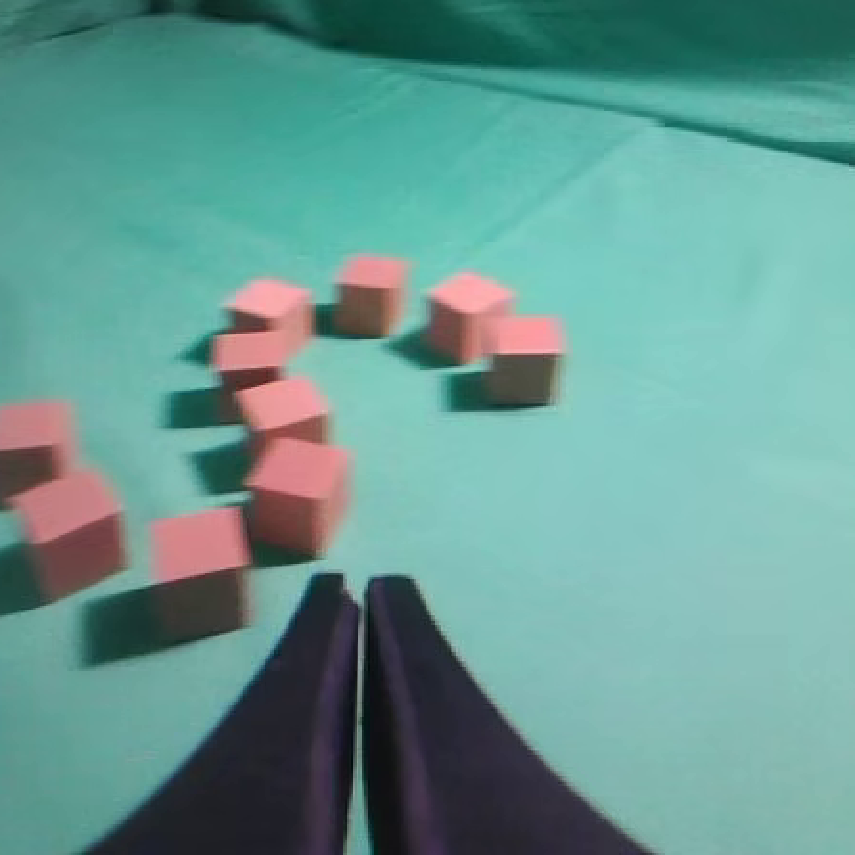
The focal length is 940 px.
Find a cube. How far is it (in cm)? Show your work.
Position in the image: (301, 480)
Endpoints: (278, 547), (313, 443)
Span in pixels = sqrt((313 - 278)^2 + (547 - 443)^2) = 110 px
Real span: about 4.1 cm
Depth = focal length * real span / span in pixels = 940 * 4.1 / 110 = 35.0 cm
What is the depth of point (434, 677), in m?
0.09
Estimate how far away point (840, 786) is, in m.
0.27
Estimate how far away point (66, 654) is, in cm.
31.9
